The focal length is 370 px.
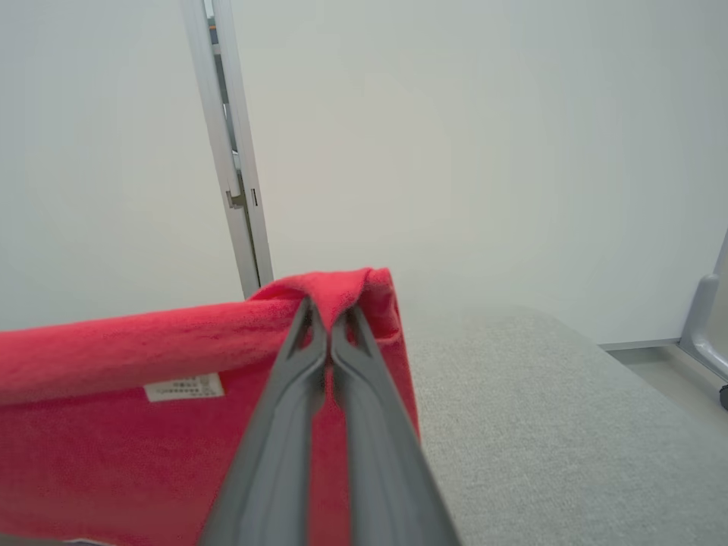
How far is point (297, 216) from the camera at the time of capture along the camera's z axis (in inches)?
29.63

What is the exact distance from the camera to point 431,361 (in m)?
0.417

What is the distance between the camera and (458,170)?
2.465 feet

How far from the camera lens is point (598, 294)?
2.893 feet

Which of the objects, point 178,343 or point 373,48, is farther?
point 373,48

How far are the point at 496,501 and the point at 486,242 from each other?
606 millimetres

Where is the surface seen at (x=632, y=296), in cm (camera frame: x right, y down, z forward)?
(59.0, 5.3, 89.2)

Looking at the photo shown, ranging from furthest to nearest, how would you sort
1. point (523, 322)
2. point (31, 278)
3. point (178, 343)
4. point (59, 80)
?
point (31, 278)
point (59, 80)
point (523, 322)
point (178, 343)

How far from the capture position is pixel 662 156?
77.6cm

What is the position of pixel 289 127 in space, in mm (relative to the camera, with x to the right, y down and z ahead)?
(-139, -274, 688)

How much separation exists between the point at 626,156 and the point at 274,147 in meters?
0.676

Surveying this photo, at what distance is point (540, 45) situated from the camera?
68.1 cm

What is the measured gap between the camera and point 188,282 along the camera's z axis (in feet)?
2.551

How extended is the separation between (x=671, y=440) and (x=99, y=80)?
0.921 metres

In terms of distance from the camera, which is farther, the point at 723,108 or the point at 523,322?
the point at 723,108

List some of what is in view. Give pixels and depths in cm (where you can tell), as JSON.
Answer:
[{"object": "red cloth", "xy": [59, 410]}, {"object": "small white label", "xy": [184, 389], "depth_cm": 12.7}]

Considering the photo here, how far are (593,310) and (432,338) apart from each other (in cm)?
61.2

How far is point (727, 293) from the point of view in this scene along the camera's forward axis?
0.866 m
